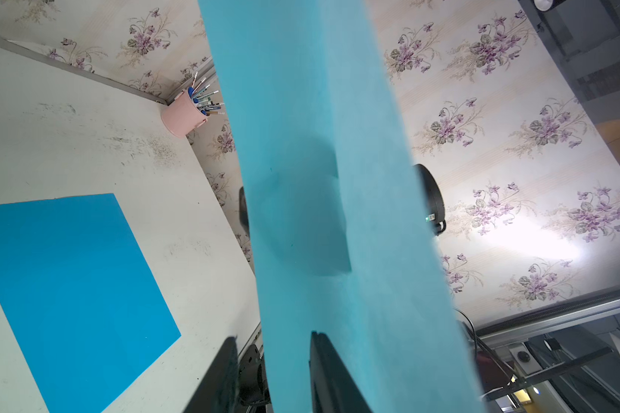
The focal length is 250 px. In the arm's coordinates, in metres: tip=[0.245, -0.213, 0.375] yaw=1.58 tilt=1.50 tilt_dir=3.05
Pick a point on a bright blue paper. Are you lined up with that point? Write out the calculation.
Bright blue paper: at (92, 322)
Where the gripper would land if it went straight down: below the image
Gap right in the image ≈ 0.053 m
Gap up in the image ≈ 0.170 m
Image right, in the arm's axes = (cos(yaw), sin(yaw)) = (cos(1.58), sin(1.58)) = (-0.009, 1.000)
Image up, in the arm's axes = (-sin(yaw), cos(yaw)) = (-1.000, -0.009)
Move = gap right × image right + gap up × image up = 0.053 × (-0.009, 1.000) + 0.170 × (-1.000, -0.009) = (-0.170, 0.051) m
Goal = tip + move = (0.245, -0.213) + (-0.170, 0.051) = (0.075, -0.162) m
Length of the move = √((-0.170)² + 0.051²) = 0.177 m
Lined up (within 0.02 m)? 0.177 ≥ 0.02, so no
